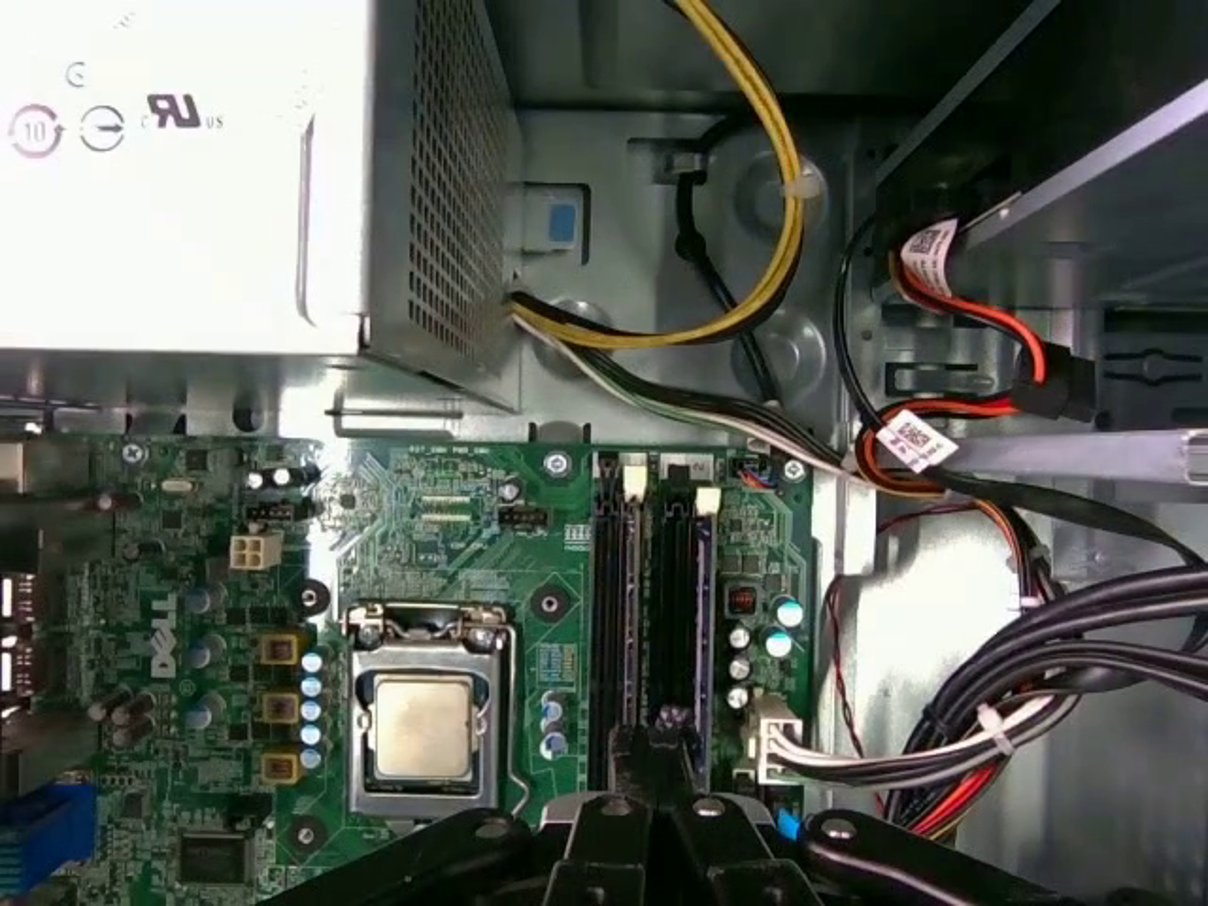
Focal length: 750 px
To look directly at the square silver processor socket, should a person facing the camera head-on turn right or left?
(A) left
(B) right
B
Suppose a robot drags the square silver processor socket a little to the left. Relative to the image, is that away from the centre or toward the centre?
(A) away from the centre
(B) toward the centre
A
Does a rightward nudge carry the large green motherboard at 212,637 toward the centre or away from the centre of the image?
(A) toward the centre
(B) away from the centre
A
